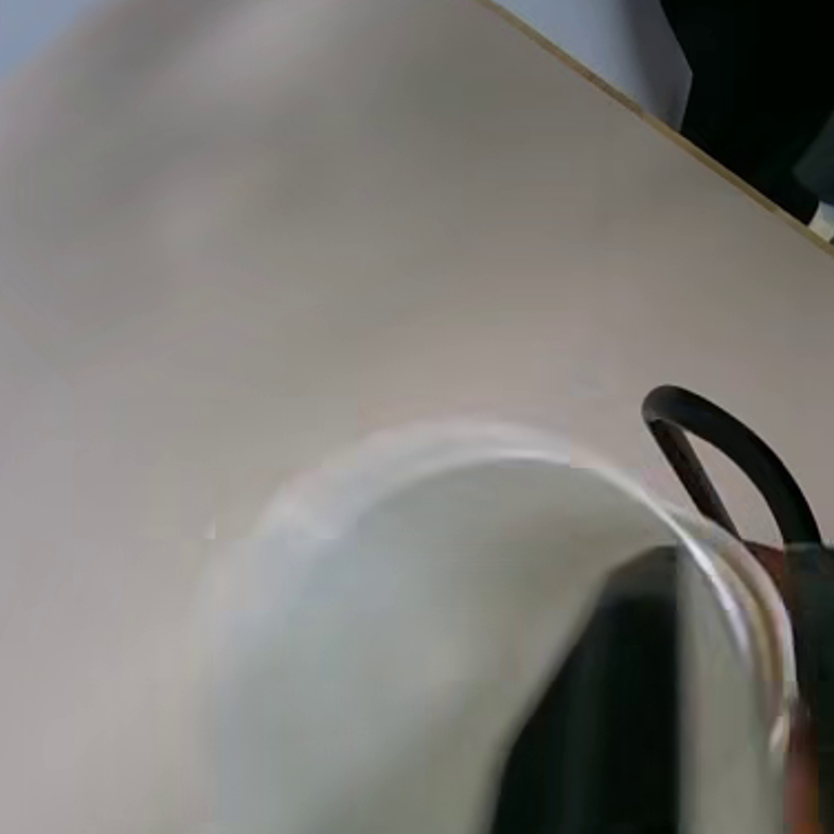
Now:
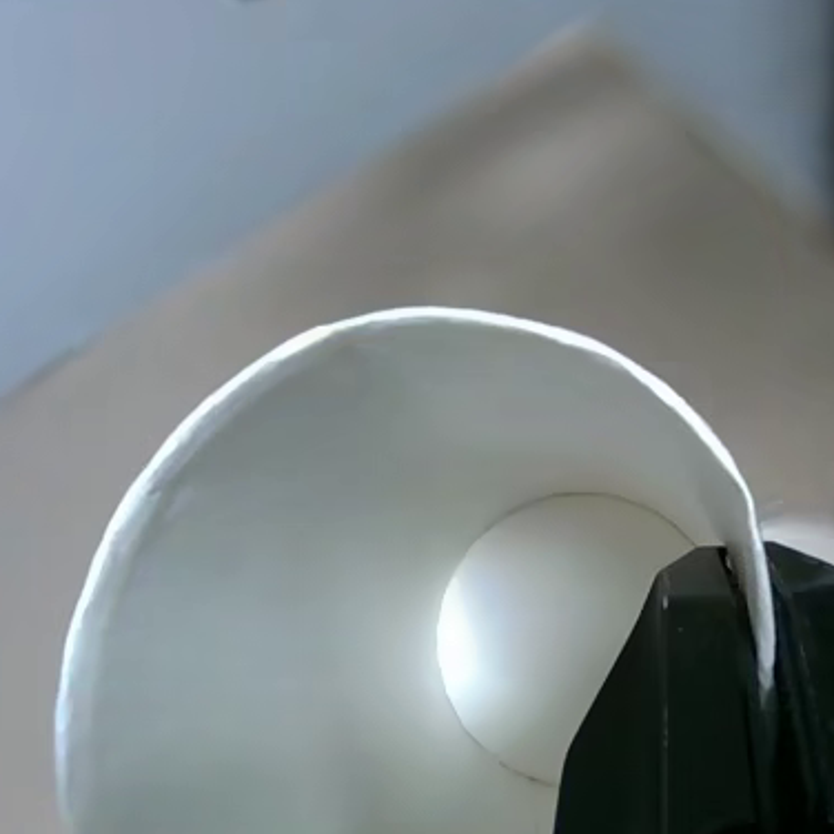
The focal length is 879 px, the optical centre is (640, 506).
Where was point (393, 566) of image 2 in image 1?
out of view
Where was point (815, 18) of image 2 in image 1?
out of view
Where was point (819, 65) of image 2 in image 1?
out of view
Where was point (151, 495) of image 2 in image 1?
moved
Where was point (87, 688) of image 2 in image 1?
moved
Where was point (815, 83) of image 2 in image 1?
out of view
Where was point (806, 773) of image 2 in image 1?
on the gripper
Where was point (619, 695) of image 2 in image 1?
on the gripper
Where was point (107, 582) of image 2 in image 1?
moved
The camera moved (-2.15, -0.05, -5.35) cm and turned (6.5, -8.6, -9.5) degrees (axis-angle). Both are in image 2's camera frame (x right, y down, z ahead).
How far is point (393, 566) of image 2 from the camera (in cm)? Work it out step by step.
Match in image 1: out of view, so can't triangulate
Estimated depth ≈ 13.1 cm
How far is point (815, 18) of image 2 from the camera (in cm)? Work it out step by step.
Match in image 1: out of view, so can't triangulate
Estimated depth ≈ 84.4 cm
